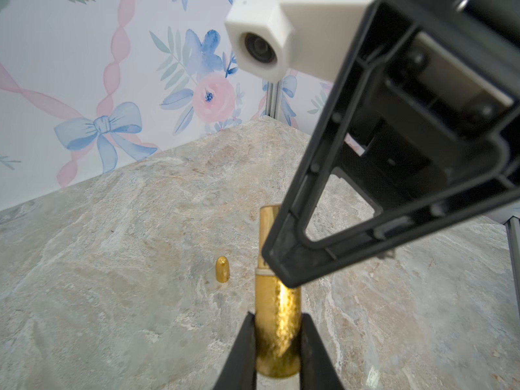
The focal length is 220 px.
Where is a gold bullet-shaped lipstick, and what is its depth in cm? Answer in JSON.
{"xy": [277, 299], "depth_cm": 8.0}
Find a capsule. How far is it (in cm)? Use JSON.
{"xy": [221, 263], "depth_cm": 28.9}
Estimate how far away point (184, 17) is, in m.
0.45
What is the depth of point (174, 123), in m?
0.53
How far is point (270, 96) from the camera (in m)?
0.75
